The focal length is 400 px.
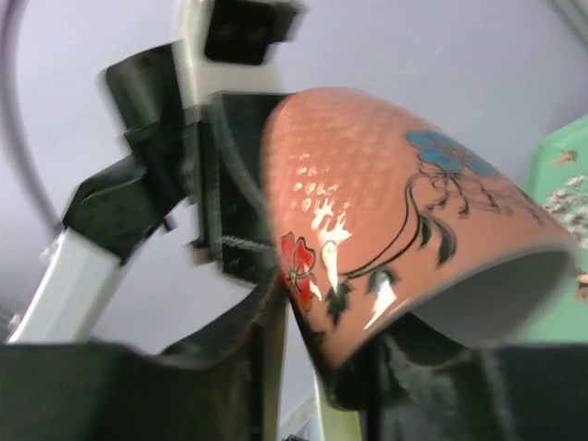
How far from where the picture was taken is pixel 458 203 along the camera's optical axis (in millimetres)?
95

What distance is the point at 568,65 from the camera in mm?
654

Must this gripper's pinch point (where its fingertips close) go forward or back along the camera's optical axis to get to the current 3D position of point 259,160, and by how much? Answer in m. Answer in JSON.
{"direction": "forward", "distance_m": 0.047}

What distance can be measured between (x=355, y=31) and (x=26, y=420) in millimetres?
689

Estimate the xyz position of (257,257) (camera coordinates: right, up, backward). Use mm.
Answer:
(-19, -20, -216)

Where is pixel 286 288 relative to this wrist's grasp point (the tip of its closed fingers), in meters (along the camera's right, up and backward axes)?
(-0.012, -0.001, 0.025)

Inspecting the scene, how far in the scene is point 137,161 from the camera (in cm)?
29.1

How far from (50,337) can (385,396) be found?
377mm

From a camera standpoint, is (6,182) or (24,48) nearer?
(24,48)

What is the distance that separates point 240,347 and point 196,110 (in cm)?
17.3

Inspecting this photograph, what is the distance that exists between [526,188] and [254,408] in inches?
27.51

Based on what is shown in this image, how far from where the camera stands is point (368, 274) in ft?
0.309

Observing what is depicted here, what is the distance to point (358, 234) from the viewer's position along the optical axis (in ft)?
0.328

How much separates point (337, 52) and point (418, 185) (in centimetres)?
60.2

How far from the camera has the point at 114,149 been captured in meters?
0.679

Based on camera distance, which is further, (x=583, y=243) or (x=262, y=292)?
(x=583, y=243)

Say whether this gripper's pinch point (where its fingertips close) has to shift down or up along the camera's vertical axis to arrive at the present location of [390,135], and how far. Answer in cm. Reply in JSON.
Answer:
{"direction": "up", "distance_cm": 4.5}

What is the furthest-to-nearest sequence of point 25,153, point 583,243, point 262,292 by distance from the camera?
point 25,153 → point 583,243 → point 262,292

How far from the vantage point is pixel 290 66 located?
2.120ft

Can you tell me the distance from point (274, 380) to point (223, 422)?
0.050 m

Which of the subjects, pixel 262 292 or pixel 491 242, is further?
pixel 262 292

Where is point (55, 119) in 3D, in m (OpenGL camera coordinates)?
(-0.384, 0.162, -0.667)

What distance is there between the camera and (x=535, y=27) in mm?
637

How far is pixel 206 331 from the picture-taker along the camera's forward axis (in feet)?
0.288

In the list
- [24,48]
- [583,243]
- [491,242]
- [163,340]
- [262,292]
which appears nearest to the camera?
[491,242]

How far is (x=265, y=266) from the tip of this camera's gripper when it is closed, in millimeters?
72

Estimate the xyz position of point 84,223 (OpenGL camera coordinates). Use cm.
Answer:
(-15.6, -0.3, -30.7)
